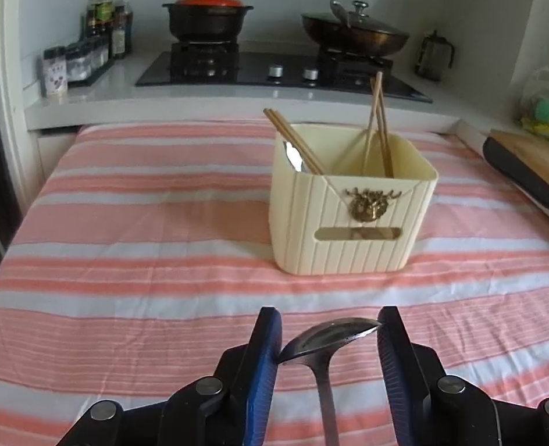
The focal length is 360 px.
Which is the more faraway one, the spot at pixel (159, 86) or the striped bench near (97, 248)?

the spot at pixel (159, 86)

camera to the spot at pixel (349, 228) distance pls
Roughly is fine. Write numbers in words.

thirty-six centimetres

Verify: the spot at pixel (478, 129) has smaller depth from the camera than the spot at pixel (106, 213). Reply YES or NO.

NO

